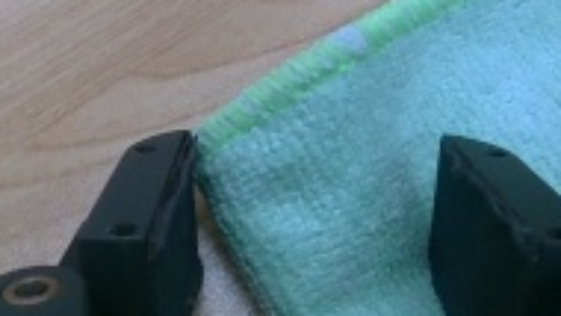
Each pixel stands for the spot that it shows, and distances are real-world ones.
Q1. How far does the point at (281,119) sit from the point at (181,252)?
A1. Close to 0.030m.

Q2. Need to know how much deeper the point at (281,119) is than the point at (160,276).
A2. Depth difference is 0.030m.

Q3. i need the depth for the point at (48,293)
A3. Its depth is about 0.067m.

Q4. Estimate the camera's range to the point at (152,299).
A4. The point at (152,299) sits about 0.072m away.

